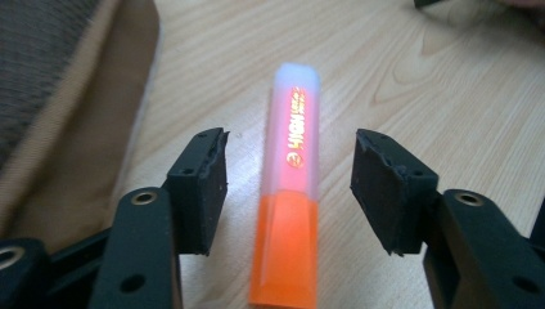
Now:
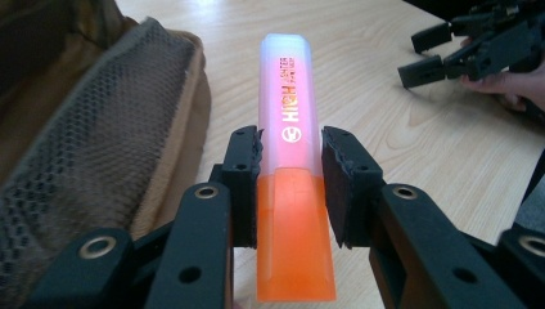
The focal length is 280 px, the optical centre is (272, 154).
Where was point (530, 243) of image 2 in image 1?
on the gripper
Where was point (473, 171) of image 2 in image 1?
[503, 109]
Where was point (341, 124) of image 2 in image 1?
[334, 53]
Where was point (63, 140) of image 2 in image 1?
out of view
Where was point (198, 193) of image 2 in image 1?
on the gripper
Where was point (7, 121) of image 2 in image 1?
out of view
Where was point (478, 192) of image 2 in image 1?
[510, 135]
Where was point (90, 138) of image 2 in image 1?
out of view
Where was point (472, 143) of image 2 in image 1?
[502, 74]
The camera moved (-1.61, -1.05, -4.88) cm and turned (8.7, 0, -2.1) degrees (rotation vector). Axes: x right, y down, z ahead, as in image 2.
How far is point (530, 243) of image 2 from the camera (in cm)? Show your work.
In image 1: it moves with the camera, so can't triangulate
Depth by eye ≈ 5.9 cm
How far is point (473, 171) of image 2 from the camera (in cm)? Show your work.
In image 1: (503, 109)
Lens distortion: small
With the camera's turn undone = (503, 109) rotated by (-8.7, 0, 2.1) degrees = (501, 160)
Shift in x = 501 − 473 = 28 px
Pixels from centre = 501 − 272 = 229 px
Depth = (focal length × move right − pixels from centre × move ahead) / shift = (280 × (-1.61) − 229 × (-4.88)) / 28 = (-450.8 − (-1117.52)) / 28 = 666.72 / 28 = 23.8 cm
